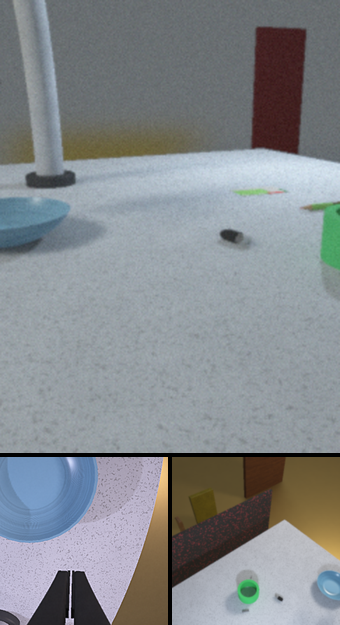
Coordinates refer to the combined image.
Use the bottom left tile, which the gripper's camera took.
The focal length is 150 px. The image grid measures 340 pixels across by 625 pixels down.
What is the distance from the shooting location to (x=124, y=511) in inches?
8.10

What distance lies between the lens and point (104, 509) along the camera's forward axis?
0.203m

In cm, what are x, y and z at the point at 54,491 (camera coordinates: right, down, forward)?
(-3.6, -6.3, 18.1)

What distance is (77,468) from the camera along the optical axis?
163 mm

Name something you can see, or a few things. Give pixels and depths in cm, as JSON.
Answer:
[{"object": "bowl", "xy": [31, 478], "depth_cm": 17.0}]

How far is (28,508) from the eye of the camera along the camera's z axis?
188 millimetres

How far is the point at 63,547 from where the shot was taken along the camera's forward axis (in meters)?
0.226

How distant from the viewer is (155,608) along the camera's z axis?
1678mm

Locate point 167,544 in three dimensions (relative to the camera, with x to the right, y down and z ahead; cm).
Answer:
(74.5, 1.4, 121.7)

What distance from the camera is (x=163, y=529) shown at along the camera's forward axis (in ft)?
3.751

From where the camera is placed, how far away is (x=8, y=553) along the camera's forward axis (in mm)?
222
